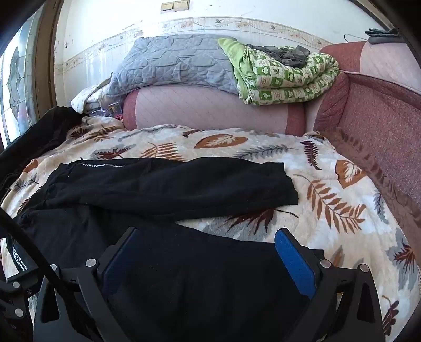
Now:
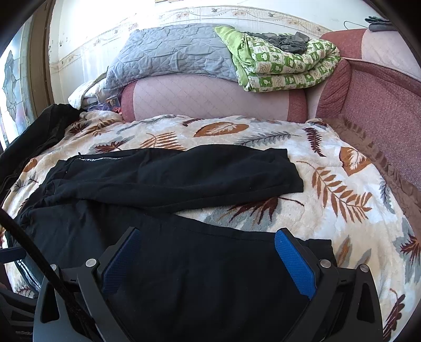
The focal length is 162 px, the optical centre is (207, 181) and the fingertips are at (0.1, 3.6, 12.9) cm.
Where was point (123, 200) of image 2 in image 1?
[126, 207]
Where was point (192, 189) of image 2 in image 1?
[192, 199]
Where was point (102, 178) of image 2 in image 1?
[104, 185]
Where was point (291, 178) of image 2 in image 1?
[287, 191]
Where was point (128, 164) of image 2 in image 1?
[130, 173]
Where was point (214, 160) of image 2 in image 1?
[214, 172]
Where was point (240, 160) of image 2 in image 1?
[238, 173]
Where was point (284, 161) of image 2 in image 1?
[280, 174]
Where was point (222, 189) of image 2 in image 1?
[222, 201]
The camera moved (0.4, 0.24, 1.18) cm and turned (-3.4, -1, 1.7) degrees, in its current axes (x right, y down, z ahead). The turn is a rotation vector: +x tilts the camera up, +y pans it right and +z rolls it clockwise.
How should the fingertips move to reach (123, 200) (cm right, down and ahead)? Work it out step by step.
Same point in image 1: (126, 207)
Lens distortion: too large to triangulate
Depth by eye ≈ 19.4 cm
Right of the camera ≈ -11.3 cm
Down from the camera ≈ 2.5 cm
Offset = (right, down, depth) − fingertips = (-11.3, 2.5, 19.4) − (0.1, 3.6, 12.9) = (-11.4, -1.1, 6.5) cm
Between the fingers? no
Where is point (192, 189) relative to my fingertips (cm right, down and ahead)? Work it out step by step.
Same point in image 1: (192, 199)
Lens distortion: small
Corrected for the turn = (192, 199) rotated by (3.4, 1, -1.7) degrees = (195, 190)
Parallax in x = 195 − 192 = 3 px, too small to triangulate
Depth by eye ≈ 20.1 cm
Right of the camera = (x − centre x) × depth ÷ focal length = (192 − 207) × 20.1 ÷ 162 = -1.9 cm
Down from the camera = (y − centre y) × depth ÷ focal length = (189 − 181) × 20.1 ÷ 162 = 1.0 cm
Offset = (right, down, depth) − fingertips = (-1.9, 1.0, 20.1) − (0.1, 3.6, 12.9) = (-2.0, -2.6, 7.2) cm
Between the fingers? no
